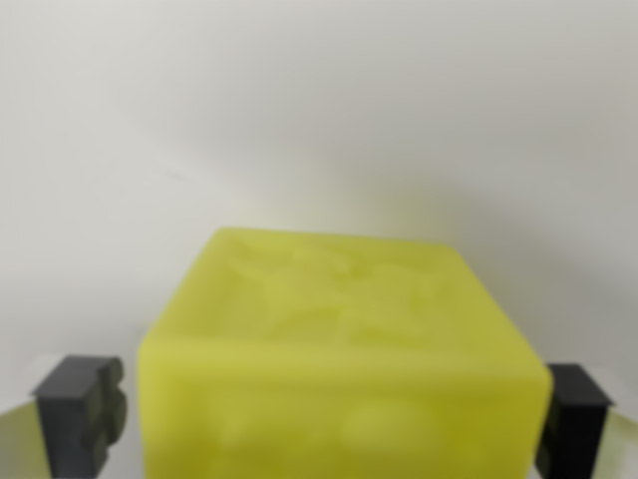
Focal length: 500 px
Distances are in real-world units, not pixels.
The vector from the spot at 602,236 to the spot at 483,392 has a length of 6 centimeters.
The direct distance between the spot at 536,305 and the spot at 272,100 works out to 8 centimeters.
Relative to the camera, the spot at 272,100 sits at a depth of 11 centimeters.
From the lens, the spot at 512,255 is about 12 centimeters away.
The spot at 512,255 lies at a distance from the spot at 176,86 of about 8 centimeters.
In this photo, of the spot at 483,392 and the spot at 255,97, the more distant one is the spot at 255,97.
